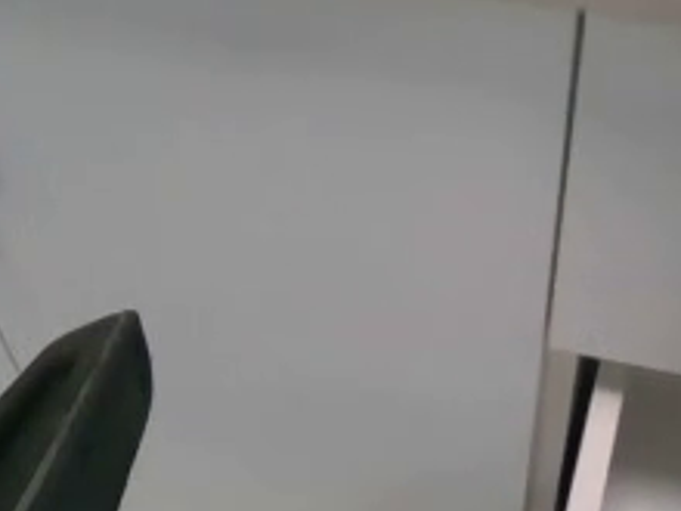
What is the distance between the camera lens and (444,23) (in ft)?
1.348

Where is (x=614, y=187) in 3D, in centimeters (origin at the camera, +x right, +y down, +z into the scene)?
(12.0, -3.0, 43.8)

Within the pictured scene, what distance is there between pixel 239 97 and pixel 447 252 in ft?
0.396

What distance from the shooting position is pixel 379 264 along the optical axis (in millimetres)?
522

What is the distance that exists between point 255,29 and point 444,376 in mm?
222

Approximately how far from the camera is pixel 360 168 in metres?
0.481

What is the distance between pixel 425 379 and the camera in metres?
0.574

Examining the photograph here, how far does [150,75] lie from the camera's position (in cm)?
48.6

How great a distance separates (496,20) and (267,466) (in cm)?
38.8

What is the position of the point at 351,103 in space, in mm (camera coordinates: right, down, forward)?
(6, -65, 457)

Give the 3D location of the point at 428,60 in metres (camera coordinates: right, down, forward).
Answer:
(0.037, -0.079, 0.425)

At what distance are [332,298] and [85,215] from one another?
0.141 m

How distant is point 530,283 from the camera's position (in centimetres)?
49.6

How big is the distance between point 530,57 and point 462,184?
7.7 centimetres

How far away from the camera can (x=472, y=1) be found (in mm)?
399

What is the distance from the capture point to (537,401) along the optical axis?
0.556 m

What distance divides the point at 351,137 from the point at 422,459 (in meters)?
0.245

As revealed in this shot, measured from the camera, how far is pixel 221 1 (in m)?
0.442
